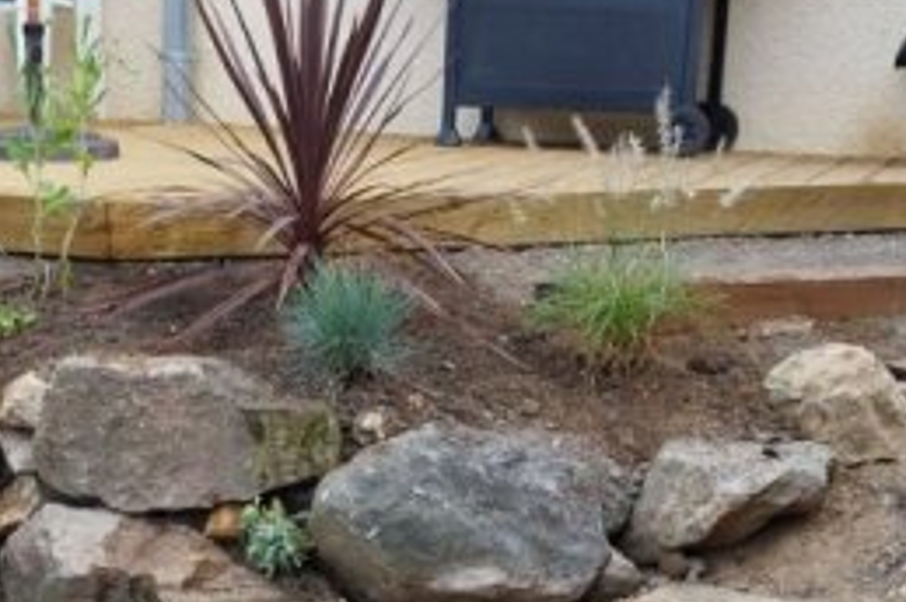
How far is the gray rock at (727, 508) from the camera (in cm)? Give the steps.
Edges: (634, 500), (823, 500)
Real size ≈ 30.4 cm
Size in the image = 823 − 634 = 189 px
Focal length ≈ 1910 px
Distance = focal length × real size / size in the image = 1910 × 30.4 / 189 = 307.2 cm
